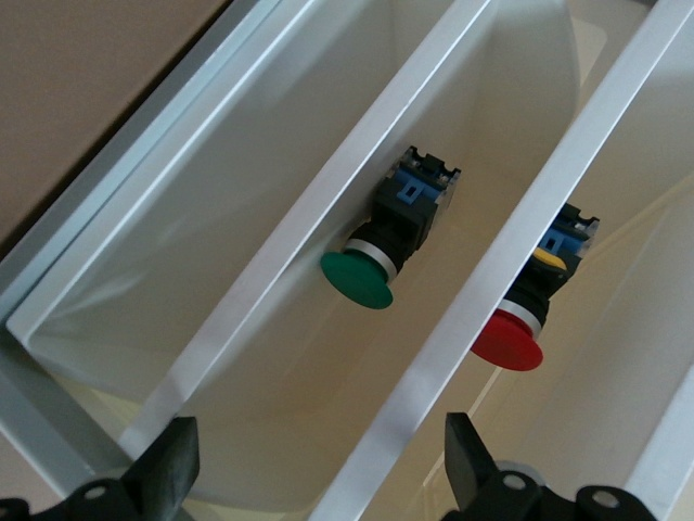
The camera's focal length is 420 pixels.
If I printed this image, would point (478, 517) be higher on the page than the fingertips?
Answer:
no
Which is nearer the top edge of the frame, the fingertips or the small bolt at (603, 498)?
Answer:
the fingertips
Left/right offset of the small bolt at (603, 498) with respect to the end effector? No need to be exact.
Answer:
0.07 meters right
